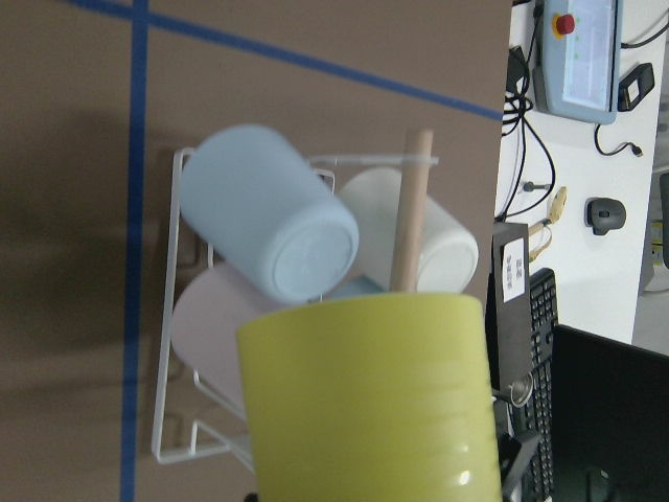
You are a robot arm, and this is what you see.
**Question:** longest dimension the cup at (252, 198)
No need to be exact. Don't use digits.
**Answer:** one hundred two millimetres

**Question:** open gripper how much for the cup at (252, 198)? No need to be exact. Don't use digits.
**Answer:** sixty-three millimetres

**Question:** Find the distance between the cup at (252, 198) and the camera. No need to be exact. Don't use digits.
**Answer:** two hundred thirty-three millimetres

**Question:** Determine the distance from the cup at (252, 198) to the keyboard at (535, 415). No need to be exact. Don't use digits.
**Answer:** seven hundred eighty millimetres

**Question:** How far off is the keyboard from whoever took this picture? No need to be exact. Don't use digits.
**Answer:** eight hundred thirty-five millimetres

